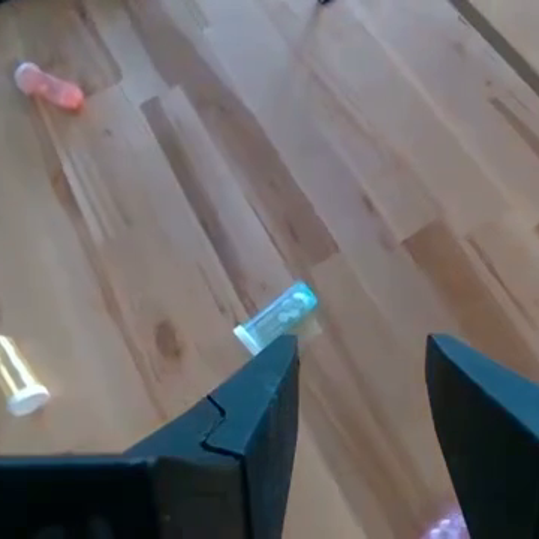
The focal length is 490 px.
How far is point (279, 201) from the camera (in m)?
0.409
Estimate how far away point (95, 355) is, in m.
0.382
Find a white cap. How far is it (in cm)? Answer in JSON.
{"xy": [33, 396], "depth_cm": 36.4}
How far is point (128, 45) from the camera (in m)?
0.486
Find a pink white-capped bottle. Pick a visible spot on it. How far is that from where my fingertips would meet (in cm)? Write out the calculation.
Where the fingertips would meet: at (371, 354), depth ≈ 10.9 cm
Pink white-capped bottle: at (36, 83), depth ≈ 46.7 cm
Forward = object depth − fingertip depth = 46.7 − 10.9 = 35.8 cm
Right of the fingertips ≈ -28.9 cm
Down from the fingertips ≈ -20.0 cm
Straight-line distance = √(forward² + right² + down²) = √(35.8² + (-28.9)² + (-20.0)²) = 50.2 cm
